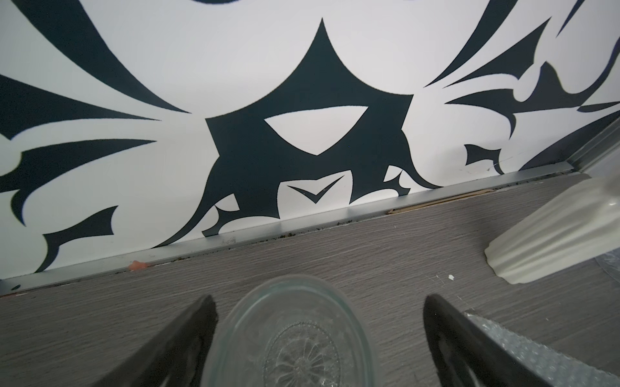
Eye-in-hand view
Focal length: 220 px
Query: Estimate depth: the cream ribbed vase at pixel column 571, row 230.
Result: about 22.0 centimeters
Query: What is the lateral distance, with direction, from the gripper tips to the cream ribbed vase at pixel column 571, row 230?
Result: right 26.1 centimeters
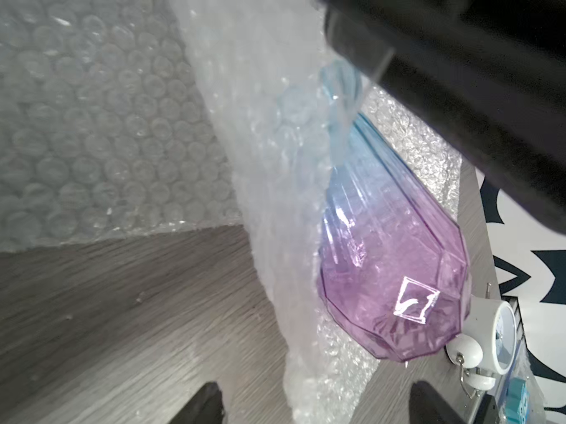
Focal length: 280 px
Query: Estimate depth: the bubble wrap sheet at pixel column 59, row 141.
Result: about 10.6 centimeters
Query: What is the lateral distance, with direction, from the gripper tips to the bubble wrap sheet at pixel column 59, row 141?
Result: left 9.6 centimeters
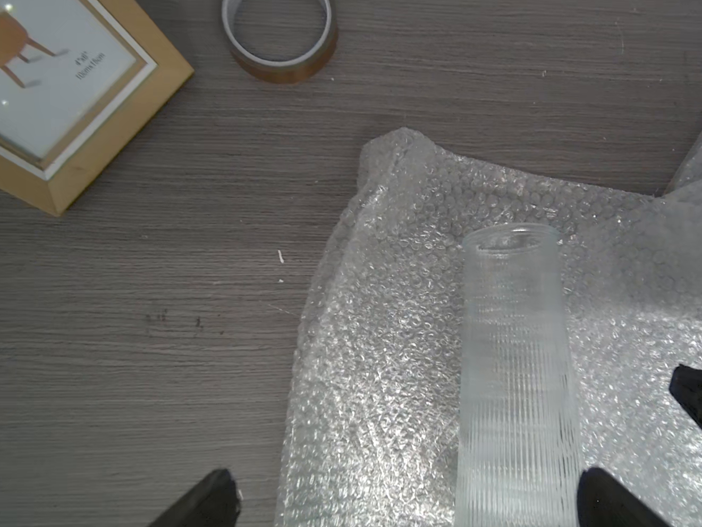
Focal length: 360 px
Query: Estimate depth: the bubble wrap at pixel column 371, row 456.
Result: about 25.8 centimeters
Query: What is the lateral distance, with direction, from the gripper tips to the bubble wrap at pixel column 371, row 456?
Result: left 2.1 centimeters
